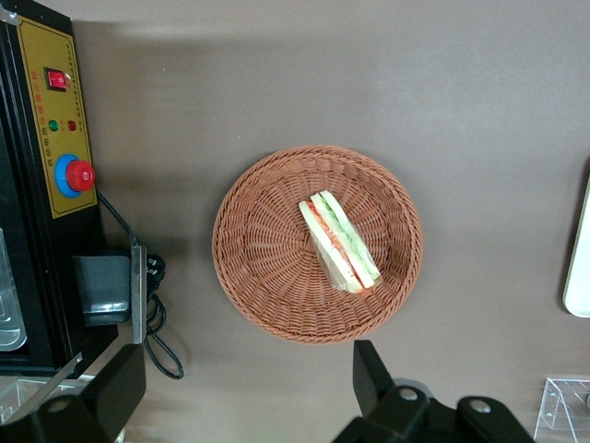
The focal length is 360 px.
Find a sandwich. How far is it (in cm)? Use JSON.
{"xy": [351, 269], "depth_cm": 43.9}
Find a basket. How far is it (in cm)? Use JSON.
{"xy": [271, 276], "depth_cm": 56.0}
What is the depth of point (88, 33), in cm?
48.8
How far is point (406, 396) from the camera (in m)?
0.103
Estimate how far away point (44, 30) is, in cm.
42.6
